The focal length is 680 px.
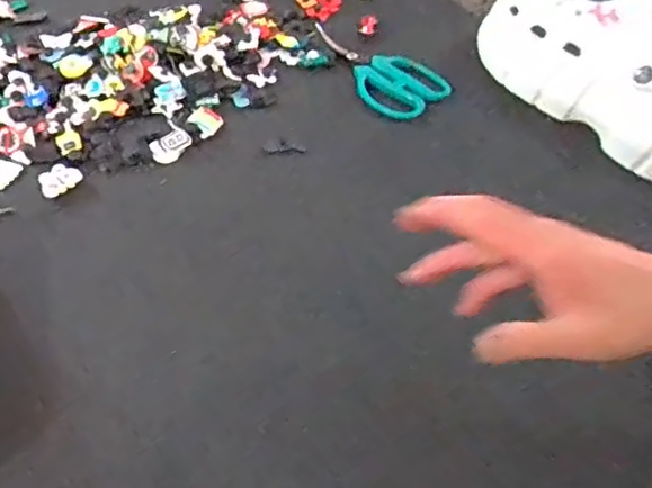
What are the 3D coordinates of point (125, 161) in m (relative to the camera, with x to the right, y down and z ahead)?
(-0.178, -0.073, 0.586)

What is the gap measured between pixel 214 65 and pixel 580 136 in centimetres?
35.4

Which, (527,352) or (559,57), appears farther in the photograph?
(559,57)

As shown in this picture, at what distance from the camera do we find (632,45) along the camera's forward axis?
2.043 ft

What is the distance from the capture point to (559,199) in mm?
685

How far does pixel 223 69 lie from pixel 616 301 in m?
0.454

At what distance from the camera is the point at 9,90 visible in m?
0.614

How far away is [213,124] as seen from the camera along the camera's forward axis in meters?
0.623

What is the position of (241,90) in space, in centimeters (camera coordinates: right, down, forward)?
(-8.4, -15.2, 66.5)

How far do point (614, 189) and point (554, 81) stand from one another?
112mm

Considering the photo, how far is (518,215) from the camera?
382 millimetres

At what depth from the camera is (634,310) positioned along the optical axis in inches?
14.50

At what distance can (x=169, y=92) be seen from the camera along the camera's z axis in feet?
2.110

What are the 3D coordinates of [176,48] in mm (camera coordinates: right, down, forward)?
(-156, -203, 689)

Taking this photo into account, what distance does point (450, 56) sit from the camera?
70.7 cm

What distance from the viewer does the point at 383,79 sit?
2.258ft

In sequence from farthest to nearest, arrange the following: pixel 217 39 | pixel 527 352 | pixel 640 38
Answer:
1. pixel 217 39
2. pixel 640 38
3. pixel 527 352

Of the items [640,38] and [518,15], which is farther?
[518,15]

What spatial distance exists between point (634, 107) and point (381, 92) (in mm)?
220

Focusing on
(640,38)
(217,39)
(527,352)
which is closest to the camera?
(527,352)

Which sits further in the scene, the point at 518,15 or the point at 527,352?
the point at 518,15

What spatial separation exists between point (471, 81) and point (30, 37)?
45.7cm

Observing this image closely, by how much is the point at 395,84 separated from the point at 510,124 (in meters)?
0.116
